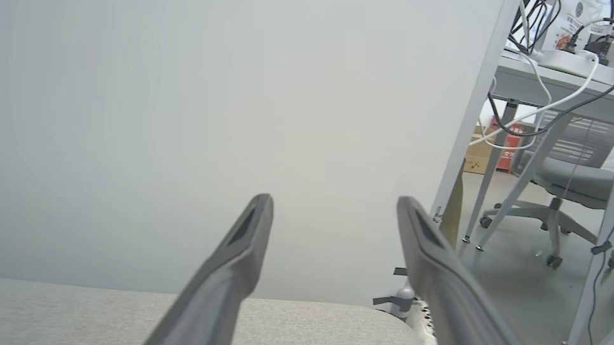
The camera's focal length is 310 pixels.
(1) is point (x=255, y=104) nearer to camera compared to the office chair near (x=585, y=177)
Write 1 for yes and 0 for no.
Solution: 1
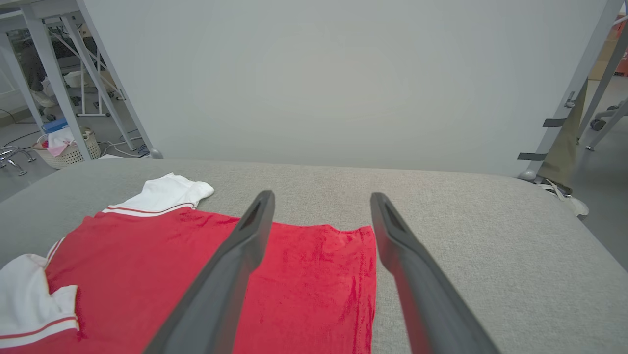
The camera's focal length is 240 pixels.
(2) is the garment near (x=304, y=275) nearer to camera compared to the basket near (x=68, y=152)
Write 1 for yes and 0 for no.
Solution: 1
